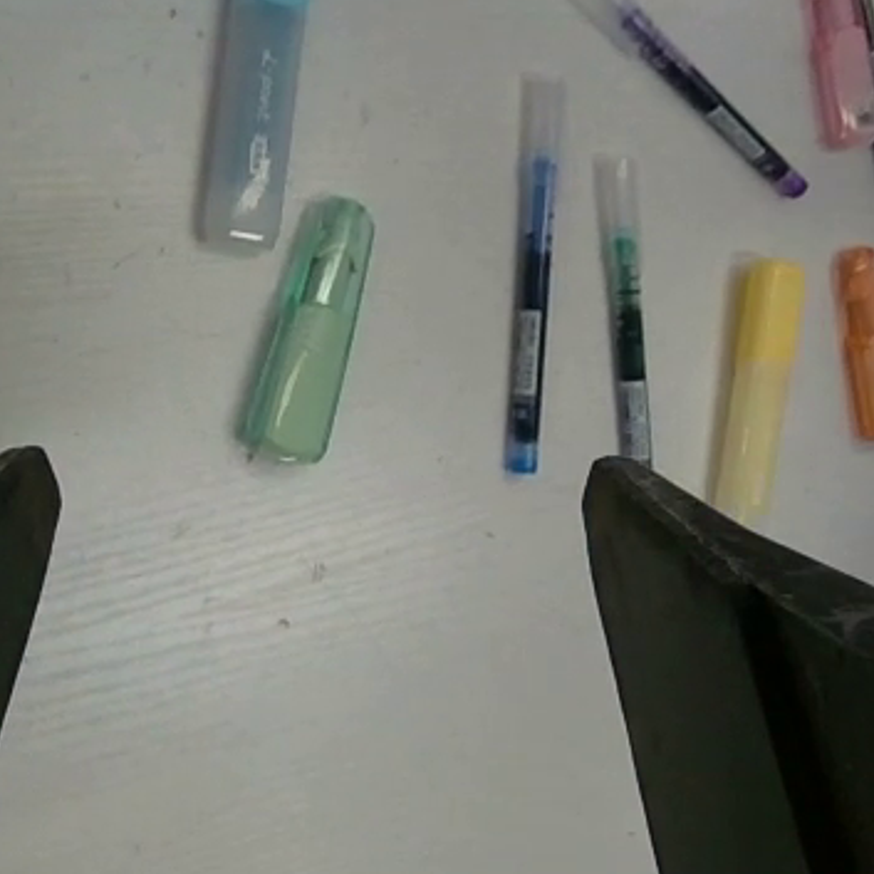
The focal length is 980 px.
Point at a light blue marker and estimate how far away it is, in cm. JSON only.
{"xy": [258, 55], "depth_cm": 29.3}
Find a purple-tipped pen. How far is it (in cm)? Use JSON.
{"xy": [679, 73], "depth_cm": 37.3}
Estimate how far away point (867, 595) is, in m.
0.09
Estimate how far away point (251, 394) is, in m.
0.31
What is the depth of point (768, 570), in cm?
9.5
